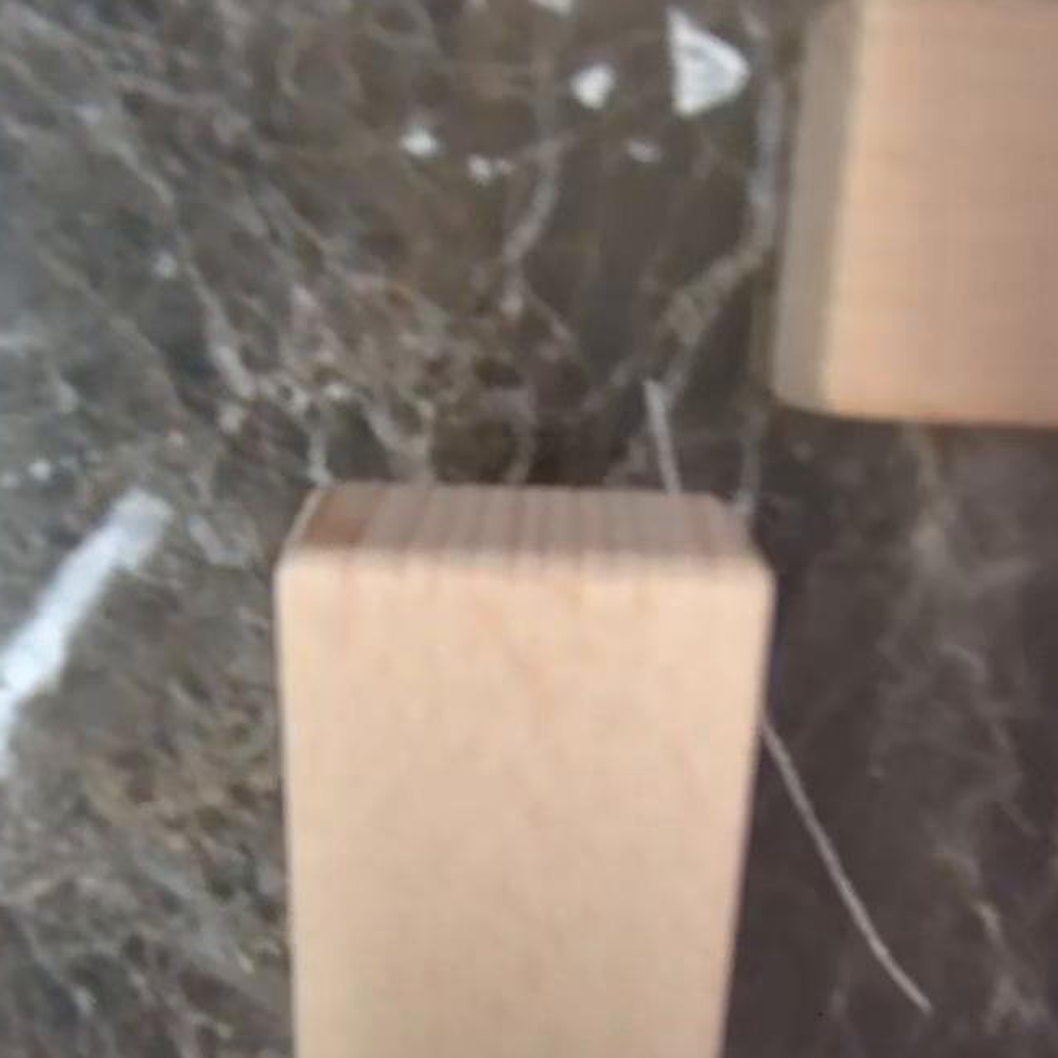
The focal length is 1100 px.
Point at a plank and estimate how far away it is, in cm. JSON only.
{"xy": [519, 646], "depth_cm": 6.8}
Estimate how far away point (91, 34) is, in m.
0.087
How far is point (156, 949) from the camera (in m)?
0.104
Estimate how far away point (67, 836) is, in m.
0.101
